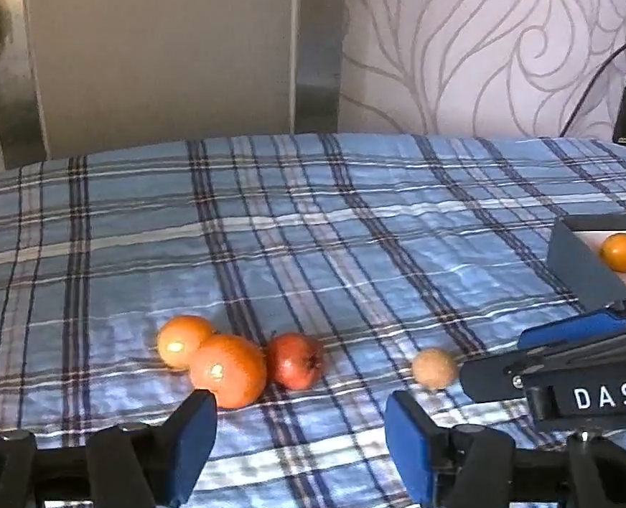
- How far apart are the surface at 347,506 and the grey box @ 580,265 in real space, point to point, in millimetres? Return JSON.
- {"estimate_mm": 243}
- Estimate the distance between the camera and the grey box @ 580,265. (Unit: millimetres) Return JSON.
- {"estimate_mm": 353}
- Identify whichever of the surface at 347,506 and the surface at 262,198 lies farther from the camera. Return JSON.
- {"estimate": "surface at 262,198"}
